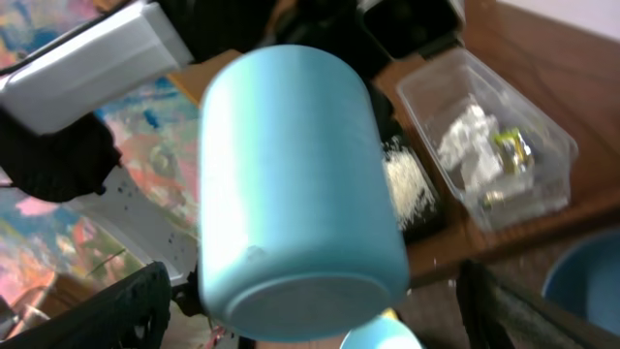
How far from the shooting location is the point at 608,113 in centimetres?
42.5

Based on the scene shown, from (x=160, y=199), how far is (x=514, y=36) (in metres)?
1.16

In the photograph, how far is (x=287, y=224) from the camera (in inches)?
3.16

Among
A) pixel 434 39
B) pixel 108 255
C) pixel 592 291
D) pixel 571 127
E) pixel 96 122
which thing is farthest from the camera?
pixel 108 255

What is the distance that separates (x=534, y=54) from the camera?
22.75 inches

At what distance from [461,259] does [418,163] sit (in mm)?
201

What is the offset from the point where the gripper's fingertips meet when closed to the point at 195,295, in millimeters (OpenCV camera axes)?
(-167, 148, 374)

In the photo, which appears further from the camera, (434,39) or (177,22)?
(177,22)

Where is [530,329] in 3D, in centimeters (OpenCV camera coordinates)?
(4.3, 3.0, 6.1)

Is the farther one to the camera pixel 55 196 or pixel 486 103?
pixel 486 103

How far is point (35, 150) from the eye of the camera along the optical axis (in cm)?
29.3

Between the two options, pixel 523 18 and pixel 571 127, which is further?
pixel 523 18

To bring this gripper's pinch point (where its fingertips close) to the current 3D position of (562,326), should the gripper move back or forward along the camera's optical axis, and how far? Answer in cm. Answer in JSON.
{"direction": "back", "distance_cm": 3.8}

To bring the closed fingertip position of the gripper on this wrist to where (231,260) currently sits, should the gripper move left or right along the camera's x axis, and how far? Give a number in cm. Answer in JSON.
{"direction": "left", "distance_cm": 1.9}

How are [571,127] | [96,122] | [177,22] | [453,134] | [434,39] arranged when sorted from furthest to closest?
[453,134] → [571,127] → [96,122] → [177,22] → [434,39]

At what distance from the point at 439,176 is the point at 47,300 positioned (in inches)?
68.70

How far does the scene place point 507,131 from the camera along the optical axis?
481 millimetres

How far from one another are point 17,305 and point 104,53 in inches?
71.23

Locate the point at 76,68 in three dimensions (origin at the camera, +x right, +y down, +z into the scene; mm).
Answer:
(-187, -85, 253)

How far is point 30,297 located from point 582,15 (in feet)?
6.98

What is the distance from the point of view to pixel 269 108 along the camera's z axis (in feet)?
0.33

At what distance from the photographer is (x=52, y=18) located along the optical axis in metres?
0.83

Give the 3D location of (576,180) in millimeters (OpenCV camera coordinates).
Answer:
(340, 10, 392)

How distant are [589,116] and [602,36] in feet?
0.62

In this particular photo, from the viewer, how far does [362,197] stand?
89 millimetres

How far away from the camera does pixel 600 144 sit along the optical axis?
40.5 centimetres

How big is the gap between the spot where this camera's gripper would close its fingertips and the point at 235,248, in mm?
27
